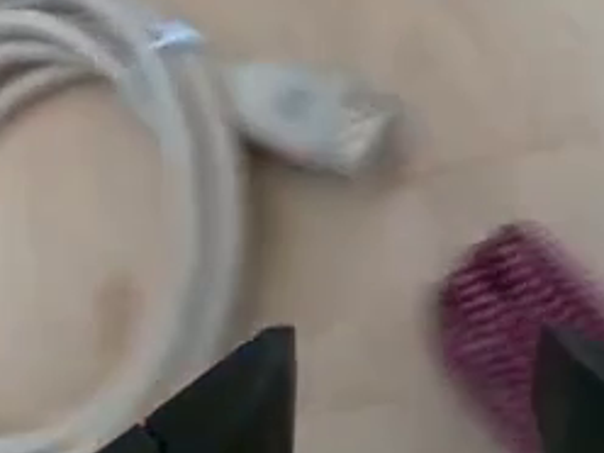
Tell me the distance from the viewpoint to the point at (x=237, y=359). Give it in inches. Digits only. 3.7
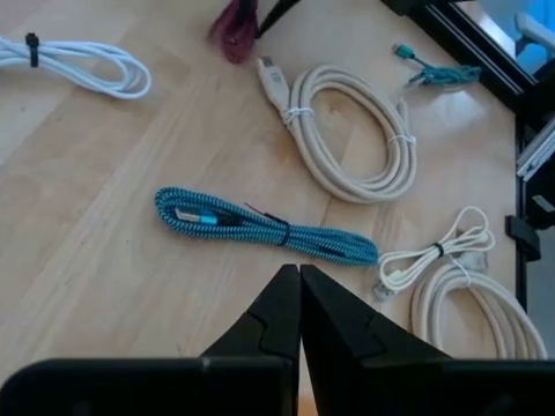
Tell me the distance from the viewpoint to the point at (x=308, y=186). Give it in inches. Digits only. 11.5
